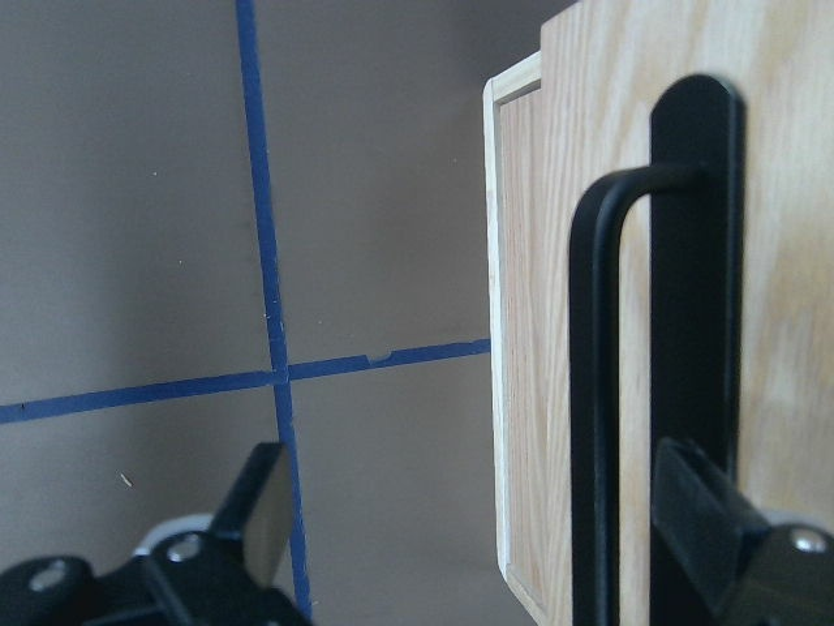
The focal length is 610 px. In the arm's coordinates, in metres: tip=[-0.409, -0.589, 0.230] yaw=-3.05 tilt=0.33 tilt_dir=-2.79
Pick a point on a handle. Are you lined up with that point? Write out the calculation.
Handle: pixel (593, 390)
Spot straight below the gripper: (340, 334)
Offset right in the picture ~ 0.023 m
Offset up in the picture ~ 0.021 m (measured parallel to the ground, though from here the point appears below the landing spot)
Picture right, in the arm's axes = (cos(yaw), sin(yaw)) = (cos(-3.05), sin(-3.05)) = (-0.996, -0.091)
Picture up, in the arm's axes = (-sin(yaw), cos(yaw)) = (0.091, -0.996)
Move = offset right * picture right + offset up * picture up = 0.023 * (-0.996, -0.091) + 0.021 * (0.091, -0.996) = (-0.021, -0.023) m
New position = tip + move = (-0.409, -0.589) + (-0.021, -0.023) = (-0.430, -0.612) m
Length of the move = sqrt((-0.021)**2 + (-0.023)**2) = 0.031 m
Lined up (within 0.02 m)? 0.031 >= 0.02, so no
